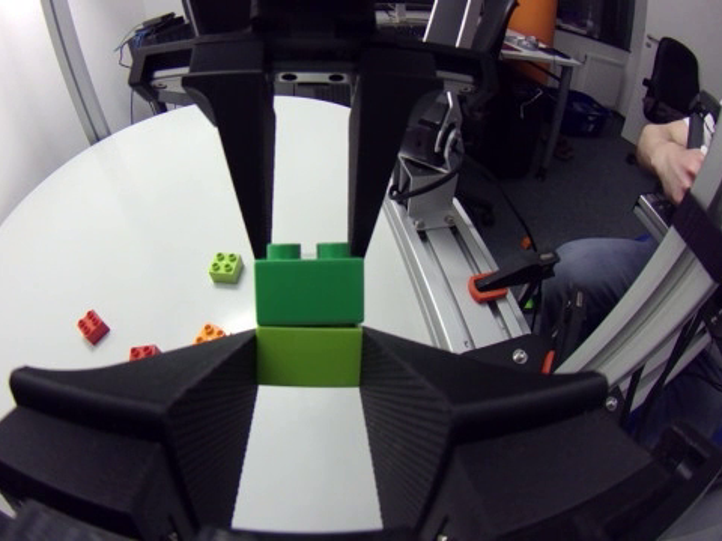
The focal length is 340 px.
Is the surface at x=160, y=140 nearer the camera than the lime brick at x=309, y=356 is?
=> no
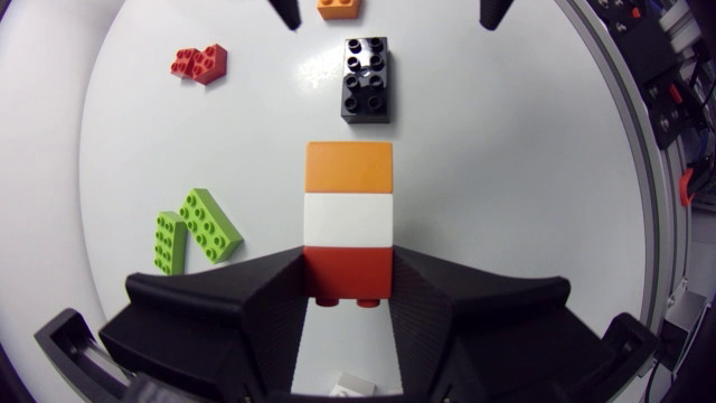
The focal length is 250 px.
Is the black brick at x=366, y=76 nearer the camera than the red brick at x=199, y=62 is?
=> yes
